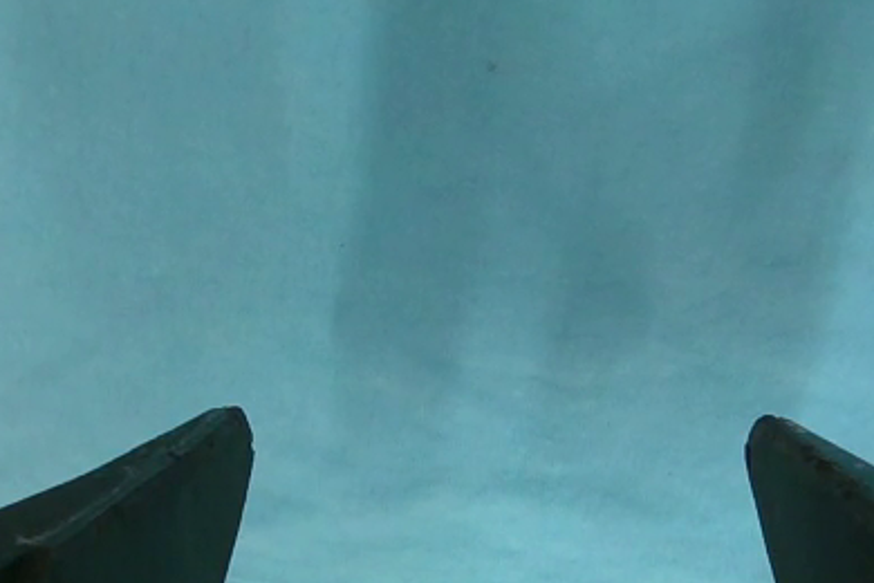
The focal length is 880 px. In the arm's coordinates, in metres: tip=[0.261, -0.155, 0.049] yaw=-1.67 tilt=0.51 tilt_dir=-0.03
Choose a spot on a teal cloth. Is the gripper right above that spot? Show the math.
Teal cloth: at (518, 137)
Going straight down, the gripper lands at: (507, 356)
Gap right in the image: about 0.001 m
Gap up in the image: about 0.046 m
Image right, in the arm's axes = (cos(yaw), sin(yaw)) = (cos(-1.67), sin(-1.67)) = (-0.099, -0.995)
Image up, in the arm's axes = (-sin(yaw), cos(yaw)) = (0.995, -0.099)
Move = gap right * image right + gap up * image up = 0.001 * (-0.099, -0.995) + 0.046 * (0.995, -0.099) = (0.046, -0.006) m
Goal = tip + move = (0.261, -0.155) + (0.046, -0.006) = (0.307, -0.161) m
Length of the move = sqrt(0.046^2 + (-0.006)^2) = 0.046 m
Lined up (within 0.02 m)? 0.046 >= 0.02, so no
